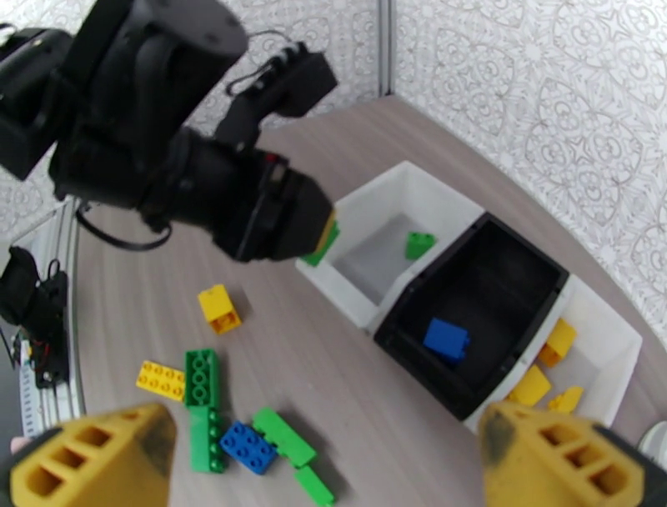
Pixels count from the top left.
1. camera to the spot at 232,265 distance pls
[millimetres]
About 430 millimetres
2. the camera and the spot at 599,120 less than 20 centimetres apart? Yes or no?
No
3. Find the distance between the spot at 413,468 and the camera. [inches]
About 10.6 inches
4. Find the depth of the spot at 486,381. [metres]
About 0.268 metres
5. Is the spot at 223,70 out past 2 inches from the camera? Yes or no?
Yes
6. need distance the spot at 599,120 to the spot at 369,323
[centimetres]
About 41.3 centimetres
